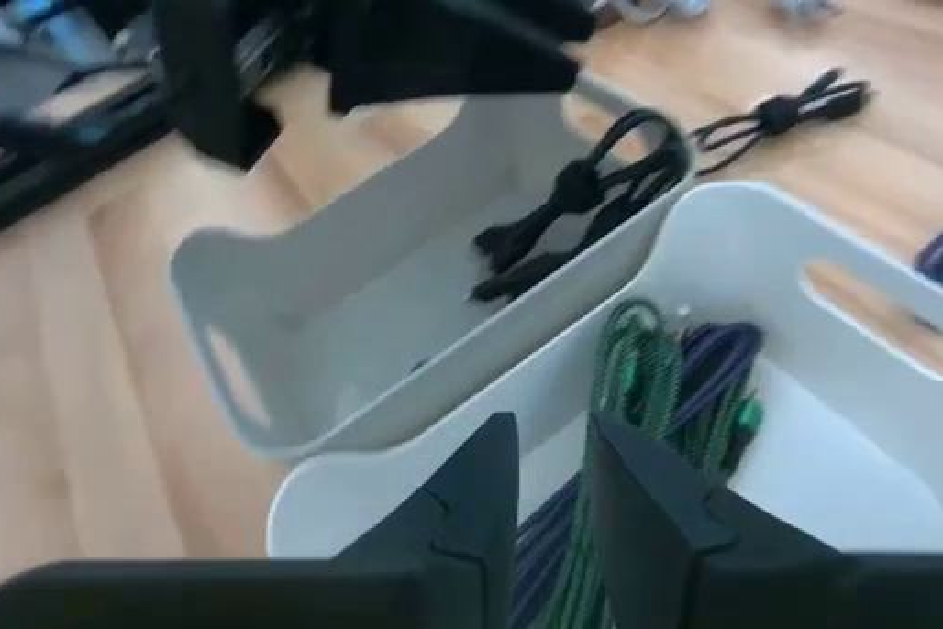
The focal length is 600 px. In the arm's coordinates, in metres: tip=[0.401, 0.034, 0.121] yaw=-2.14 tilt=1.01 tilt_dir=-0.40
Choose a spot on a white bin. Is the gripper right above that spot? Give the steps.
White bin: pixel (351, 323)
Spot straight below the gripper: (623, 595)
Error right in the picture ≈ -0.124 m
Error up in the picture ≈ 0.139 m
Picture right, in the arm's axes = (cos(yaw), sin(yaw)) = (cos(-2.14), sin(-2.14)) = (-0.539, -0.842)
Picture up, in the arm's axes = (-sin(yaw), cos(yaw)) = (0.842, -0.539)
Move = error right * picture right + error up * picture up = -0.124 * (-0.539, -0.842) + 0.139 * (0.842, -0.539) = (0.184, 0.029) m
Goal = tip + move = (0.401, 0.034) + (0.184, 0.029) = (0.585, 0.063) m
Distance to move = sqrt(0.184^2 + 0.029^2) = 0.186 m
Lined up (within 0.02 m)? 0.186 >= 0.02, so no
